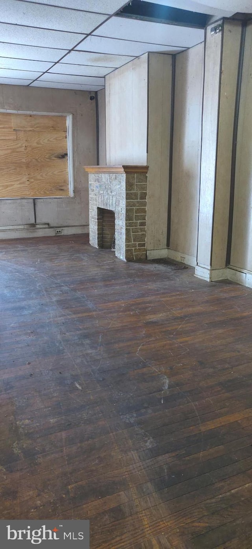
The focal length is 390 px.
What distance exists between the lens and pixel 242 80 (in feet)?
13.8

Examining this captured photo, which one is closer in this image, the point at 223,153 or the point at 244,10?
the point at 244,10

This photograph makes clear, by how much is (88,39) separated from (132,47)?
618 mm

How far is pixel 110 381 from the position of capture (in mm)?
2463

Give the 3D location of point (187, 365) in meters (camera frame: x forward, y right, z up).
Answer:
(2.65, 0.42, -0.63)

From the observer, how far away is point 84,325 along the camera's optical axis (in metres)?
3.33

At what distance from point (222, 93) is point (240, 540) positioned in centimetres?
407

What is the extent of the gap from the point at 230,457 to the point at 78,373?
3.66ft

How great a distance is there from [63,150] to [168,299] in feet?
16.3

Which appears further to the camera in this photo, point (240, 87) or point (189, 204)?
point (189, 204)

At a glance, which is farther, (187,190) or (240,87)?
(187,190)

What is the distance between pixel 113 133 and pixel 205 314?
3943 millimetres

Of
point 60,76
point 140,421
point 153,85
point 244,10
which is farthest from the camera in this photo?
point 60,76

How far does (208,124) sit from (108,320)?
2542 millimetres

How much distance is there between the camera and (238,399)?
226 centimetres

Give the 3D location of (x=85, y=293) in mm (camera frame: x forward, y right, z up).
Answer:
(4125, -435, -208)

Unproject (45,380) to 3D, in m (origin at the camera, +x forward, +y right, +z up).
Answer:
(2.46, -0.51, -0.68)

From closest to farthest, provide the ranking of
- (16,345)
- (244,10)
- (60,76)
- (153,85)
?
(16,345), (244,10), (153,85), (60,76)

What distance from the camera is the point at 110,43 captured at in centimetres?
470

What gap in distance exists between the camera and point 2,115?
23.4ft

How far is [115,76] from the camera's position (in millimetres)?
6094

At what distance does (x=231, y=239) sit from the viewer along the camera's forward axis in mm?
4617

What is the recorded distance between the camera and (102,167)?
5.81 metres
